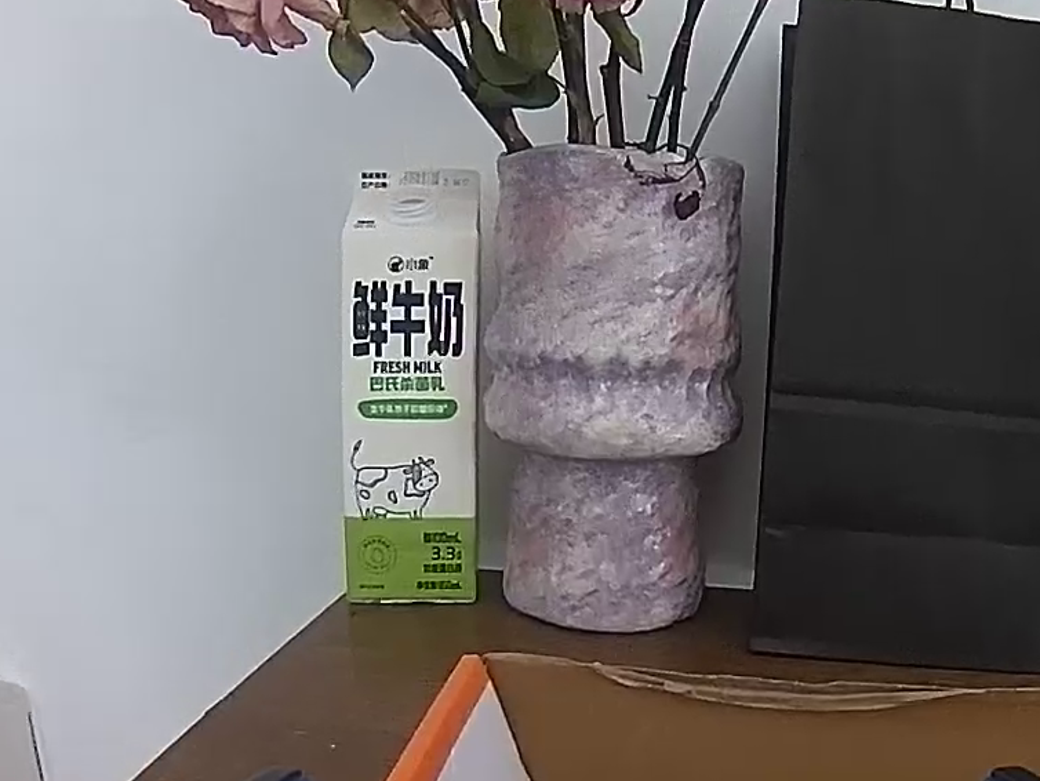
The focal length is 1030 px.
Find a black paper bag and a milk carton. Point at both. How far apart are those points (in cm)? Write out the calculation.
Black paper bag: pixel (1026, 224), depth ≈ 45.8 cm
Milk carton: pixel (414, 224), depth ≈ 51.3 cm
Offset in the image plane ≈ 30.4 cm
Depth offset = 51.3 - 45.8 = 5.5 cm
Total distance = sqrt(offset in the image plane^2 + depth offset^2) = sqrt(30.4^2 + 5.5^2) = 30.9 cm
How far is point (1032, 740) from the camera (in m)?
0.308
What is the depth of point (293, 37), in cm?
39.6
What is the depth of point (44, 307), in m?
0.650
